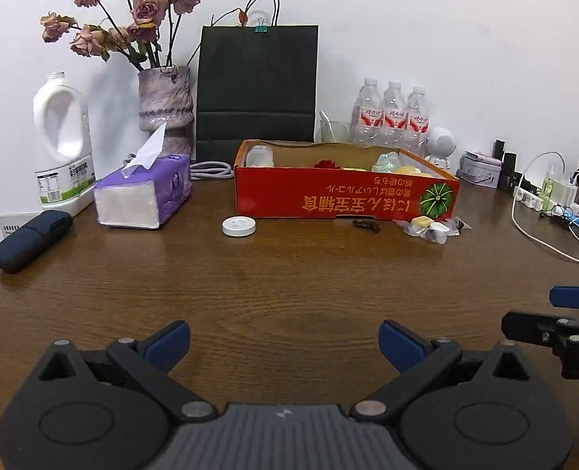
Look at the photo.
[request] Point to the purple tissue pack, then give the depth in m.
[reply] [143, 193], 0.328 meters
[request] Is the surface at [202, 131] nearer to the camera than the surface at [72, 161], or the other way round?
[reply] The surface at [72, 161].
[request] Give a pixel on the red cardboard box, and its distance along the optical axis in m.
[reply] [326, 197], 0.381 meters
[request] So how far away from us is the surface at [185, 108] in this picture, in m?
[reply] 0.589 meters.
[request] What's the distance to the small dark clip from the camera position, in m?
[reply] 0.378 meters.
